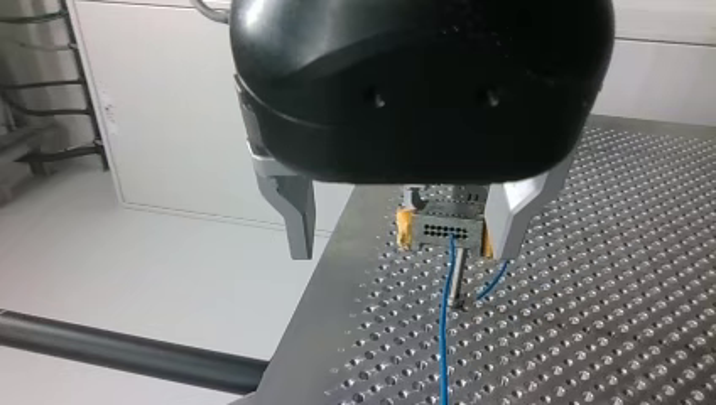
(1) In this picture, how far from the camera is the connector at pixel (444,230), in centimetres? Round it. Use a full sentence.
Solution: The range from the camera to the connector at pixel (444,230) is 37 centimetres.
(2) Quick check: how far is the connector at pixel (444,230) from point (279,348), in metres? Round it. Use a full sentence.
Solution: Measured in 3D, the distance from the connector at pixel (444,230) to point (279,348) is 0.16 metres.
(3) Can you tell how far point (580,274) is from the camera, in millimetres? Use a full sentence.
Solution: The camera sees point (580,274) at a depth of 494 millimetres.
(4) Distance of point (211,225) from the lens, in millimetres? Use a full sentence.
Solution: From the viewpoint of this photo, point (211,225) is 1735 millimetres away.
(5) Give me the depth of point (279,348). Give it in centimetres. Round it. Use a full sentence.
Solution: Point (279,348) appears at a camera distance of 40 centimetres.
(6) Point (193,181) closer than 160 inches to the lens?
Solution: yes
